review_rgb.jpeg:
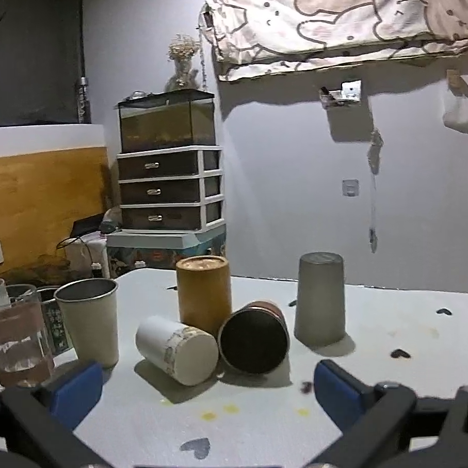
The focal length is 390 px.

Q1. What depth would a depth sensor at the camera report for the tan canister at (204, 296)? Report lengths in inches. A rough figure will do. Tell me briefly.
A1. The tan canister at (204, 296) sits about 19 inches away.

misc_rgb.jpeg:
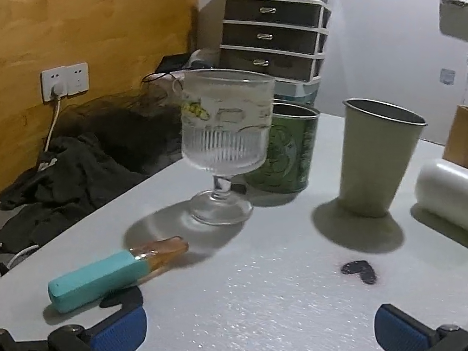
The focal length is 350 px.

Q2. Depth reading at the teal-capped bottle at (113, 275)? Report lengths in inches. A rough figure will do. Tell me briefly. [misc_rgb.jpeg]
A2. Its depth is about 8 inches.

